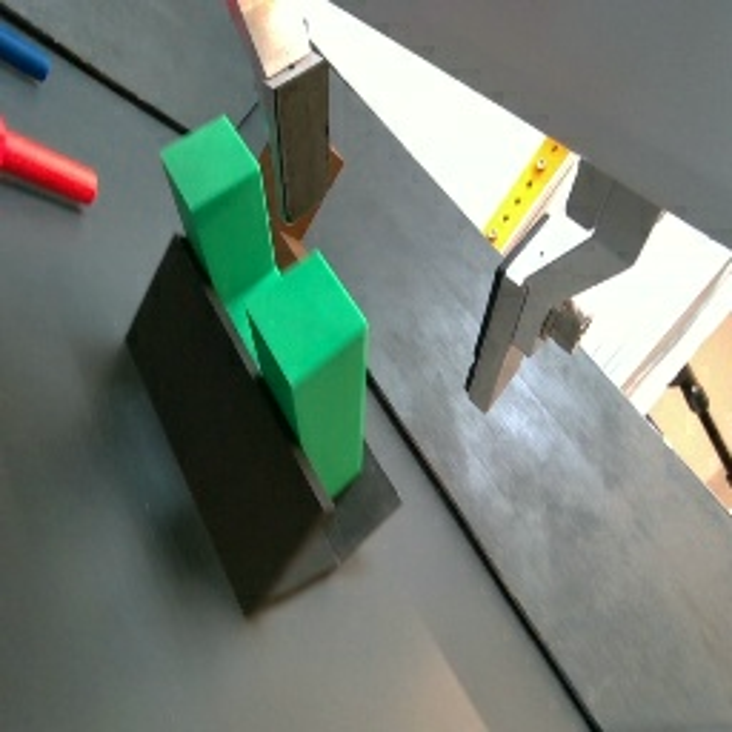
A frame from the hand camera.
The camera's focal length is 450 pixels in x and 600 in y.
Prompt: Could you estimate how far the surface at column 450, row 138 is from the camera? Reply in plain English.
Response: The distance between the lens and the surface at column 450, row 138 is 585 mm.

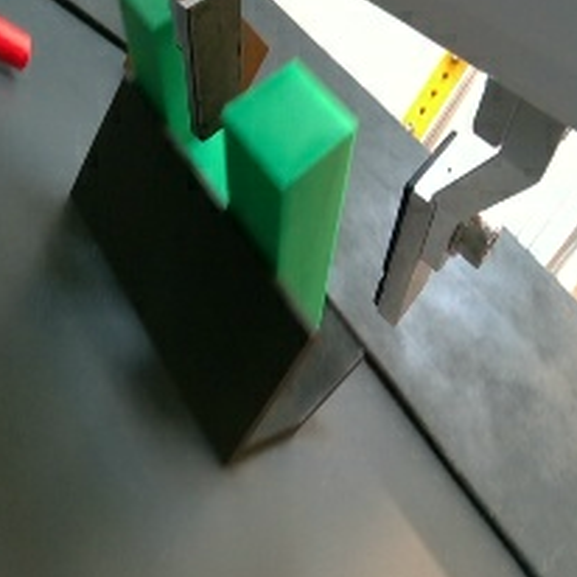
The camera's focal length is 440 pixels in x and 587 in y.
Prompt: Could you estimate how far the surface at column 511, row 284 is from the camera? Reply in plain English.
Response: The distance between the lens and the surface at column 511, row 284 is 420 mm.

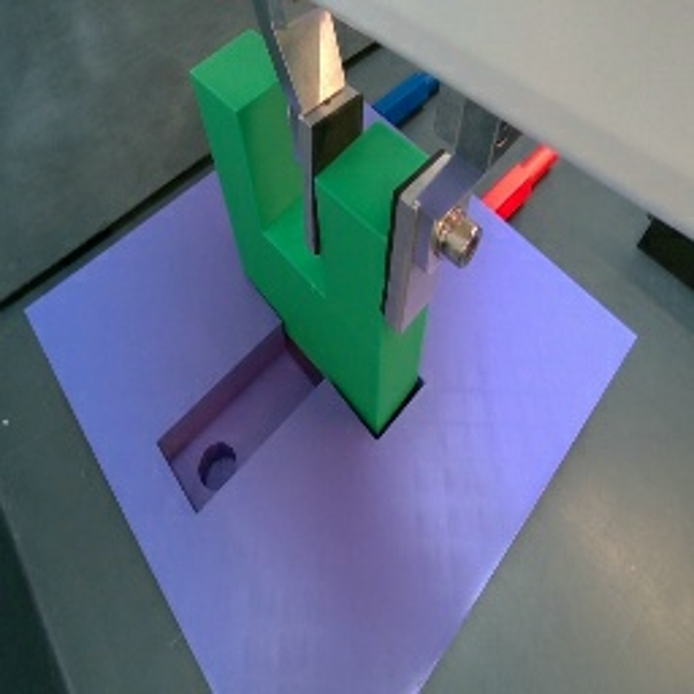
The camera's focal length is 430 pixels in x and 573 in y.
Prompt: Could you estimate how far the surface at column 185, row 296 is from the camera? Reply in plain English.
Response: The distance between the lens and the surface at column 185, row 296 is 228 mm.

